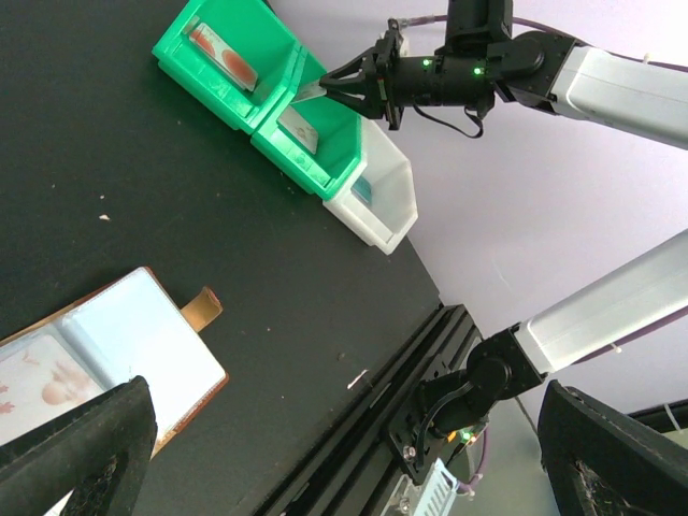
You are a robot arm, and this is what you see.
I need the actual distance from the spot at (103,239) to the spot at (296,475), not the on-screen one. [centimeters] Answer in a sentence. It comes to 23.2cm.
What depth does the camera see the spot at (256,297) at? [centimeters] Tell me briefly. Roughly 38.3cm from the viewpoint.
I'm trying to tell which is farther from the camera, the spot at (337,396) or the spot at (37,453). Answer in a sentence. The spot at (337,396) lies farther out.
How much further from the lens than the spot at (296,475) is the spot at (550,238)? [centimeters] Tell me briefly. 35.6cm behind.
